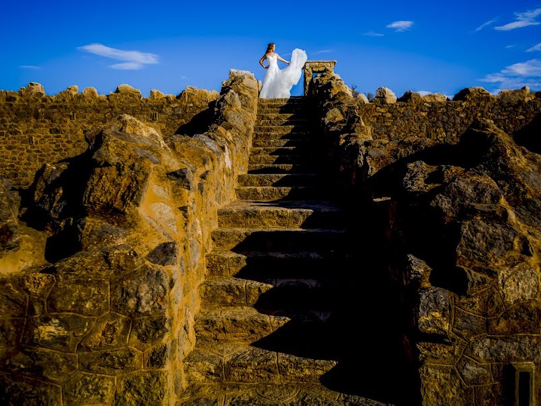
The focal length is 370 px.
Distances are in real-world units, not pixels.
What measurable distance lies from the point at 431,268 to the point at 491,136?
1.48 metres

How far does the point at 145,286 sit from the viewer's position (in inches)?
93.9

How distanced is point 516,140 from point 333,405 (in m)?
10.5

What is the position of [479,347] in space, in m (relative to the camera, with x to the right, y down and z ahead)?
(1.29, 0.89, 2.23)

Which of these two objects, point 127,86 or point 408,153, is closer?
point 408,153

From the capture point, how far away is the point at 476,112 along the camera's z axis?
403 inches

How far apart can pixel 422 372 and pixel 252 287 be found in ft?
5.04

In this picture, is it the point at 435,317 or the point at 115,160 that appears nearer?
the point at 435,317

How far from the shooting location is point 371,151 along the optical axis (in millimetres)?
4105

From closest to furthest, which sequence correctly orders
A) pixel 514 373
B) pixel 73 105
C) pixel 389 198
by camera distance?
pixel 514 373 → pixel 389 198 → pixel 73 105

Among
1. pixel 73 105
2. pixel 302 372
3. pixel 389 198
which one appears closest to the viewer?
pixel 302 372

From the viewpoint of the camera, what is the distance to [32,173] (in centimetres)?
1135

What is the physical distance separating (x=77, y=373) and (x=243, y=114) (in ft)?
19.5

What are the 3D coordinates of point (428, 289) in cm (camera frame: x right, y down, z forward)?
(101, 55, 233)

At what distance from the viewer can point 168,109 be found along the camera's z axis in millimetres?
11275

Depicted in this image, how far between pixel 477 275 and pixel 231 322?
1860mm

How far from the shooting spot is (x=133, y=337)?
234 centimetres

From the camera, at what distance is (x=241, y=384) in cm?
269

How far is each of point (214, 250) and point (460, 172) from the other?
2439 millimetres

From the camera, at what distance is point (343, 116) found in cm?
738

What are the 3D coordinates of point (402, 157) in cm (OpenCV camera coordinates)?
(142, -49, 391)

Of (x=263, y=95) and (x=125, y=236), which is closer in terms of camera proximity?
(x=125, y=236)

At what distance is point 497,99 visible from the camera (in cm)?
1014
